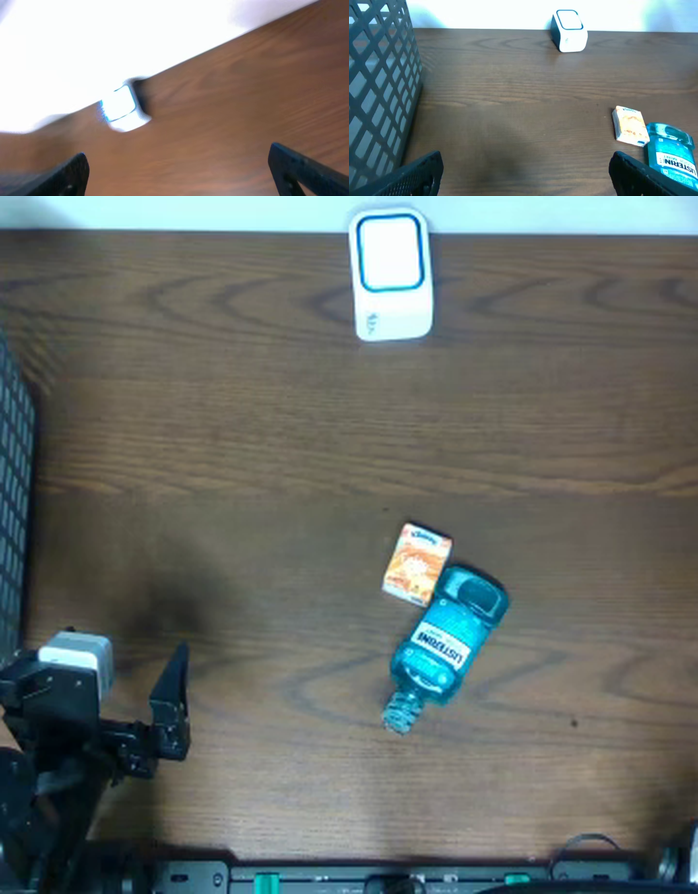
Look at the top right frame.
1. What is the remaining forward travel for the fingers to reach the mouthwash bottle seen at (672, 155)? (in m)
0.147 m
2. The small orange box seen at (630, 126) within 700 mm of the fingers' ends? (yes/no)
yes
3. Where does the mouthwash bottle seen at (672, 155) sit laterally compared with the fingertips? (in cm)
right by 24.3 cm
